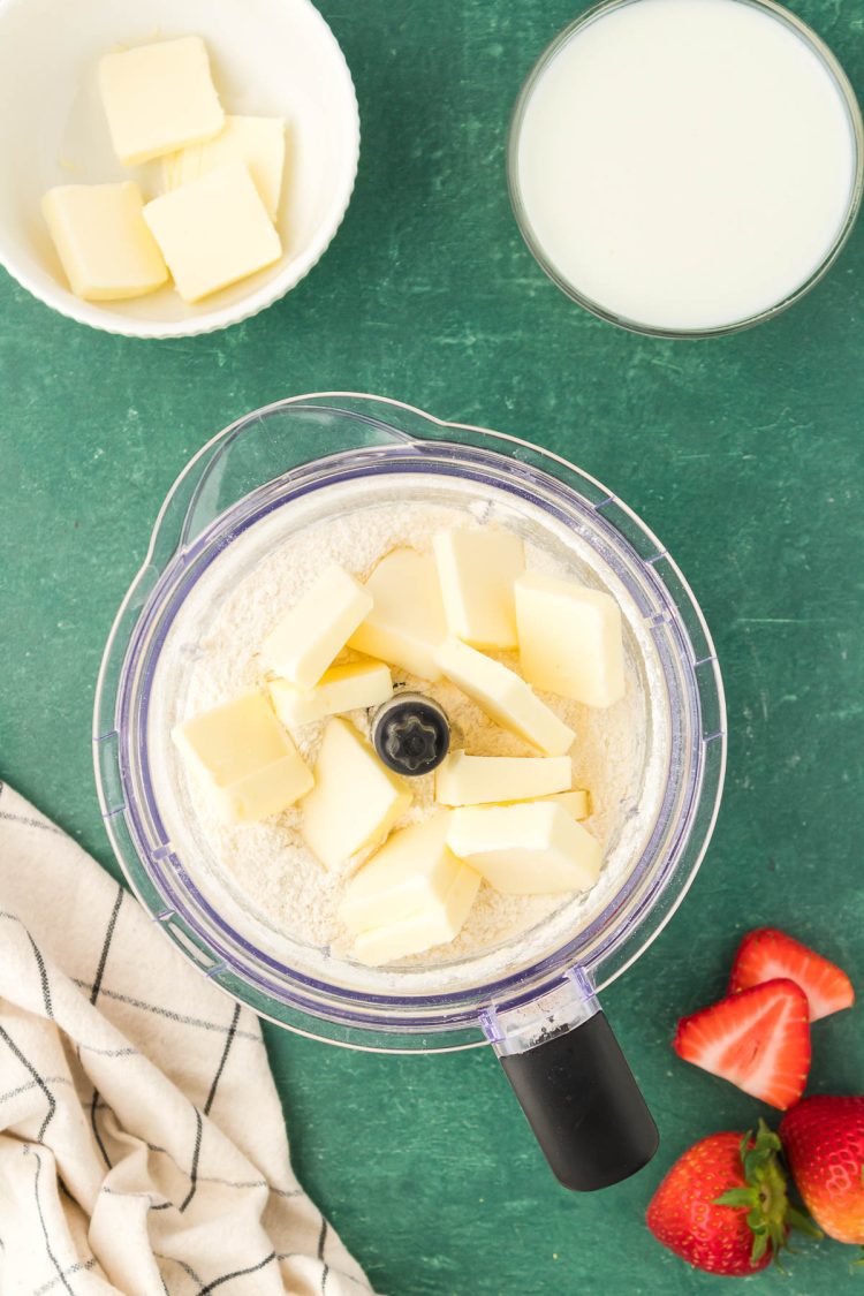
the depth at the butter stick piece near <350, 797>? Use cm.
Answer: The distance between the camera and the butter stick piece near <350, 797> comes out to 50.9 cm.
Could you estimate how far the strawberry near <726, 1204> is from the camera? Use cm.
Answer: The camera sees the strawberry near <726, 1204> at a depth of 56.3 cm.
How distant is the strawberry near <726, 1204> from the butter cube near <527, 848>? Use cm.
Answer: The distance separating the butter cube near <527, 848> and the strawberry near <726, 1204> is roughly 14.7 cm.
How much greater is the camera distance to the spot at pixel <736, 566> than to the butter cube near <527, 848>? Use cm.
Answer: Relative to the butter cube near <527, 848>, the spot at pixel <736, 566> is further back by 8.0 cm.
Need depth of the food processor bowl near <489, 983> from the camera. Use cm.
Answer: Relative to the camera, the food processor bowl near <489, 983> sits at a depth of 53.6 cm.
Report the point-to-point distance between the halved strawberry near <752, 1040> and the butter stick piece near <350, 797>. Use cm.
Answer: From the halved strawberry near <752, 1040> to the butter stick piece near <350, 797> it is 15.6 cm.
